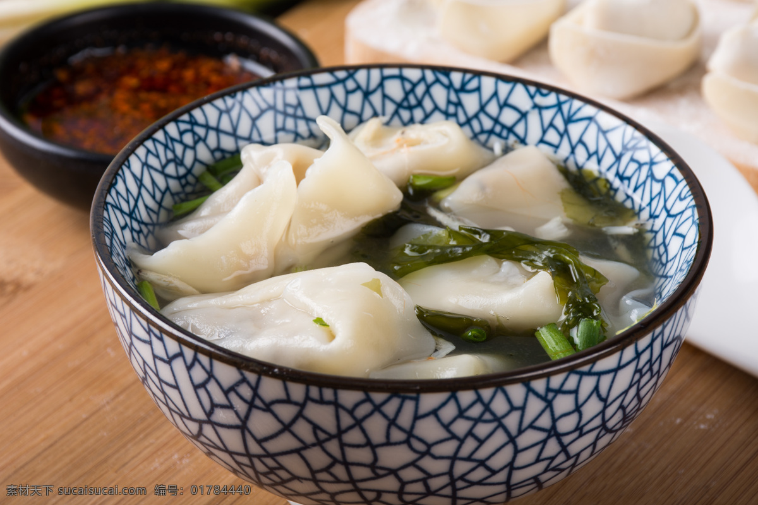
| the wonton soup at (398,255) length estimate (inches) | 5 |
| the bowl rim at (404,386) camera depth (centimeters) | 21 |
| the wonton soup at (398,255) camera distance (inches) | 12 |
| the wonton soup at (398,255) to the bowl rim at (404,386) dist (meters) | 0.09 |
